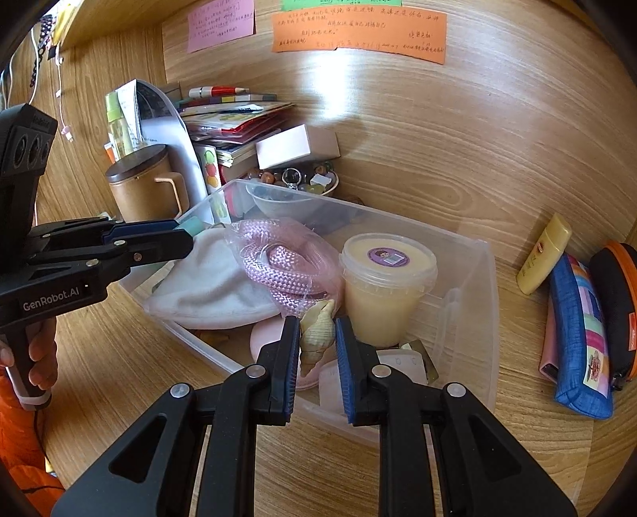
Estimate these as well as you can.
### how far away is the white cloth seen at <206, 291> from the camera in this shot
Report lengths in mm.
135 millimetres

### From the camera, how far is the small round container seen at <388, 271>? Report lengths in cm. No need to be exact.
15 centimetres

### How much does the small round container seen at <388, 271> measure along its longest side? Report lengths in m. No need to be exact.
0.08 metres

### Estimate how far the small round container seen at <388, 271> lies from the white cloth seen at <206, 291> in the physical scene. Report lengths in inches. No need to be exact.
4 inches

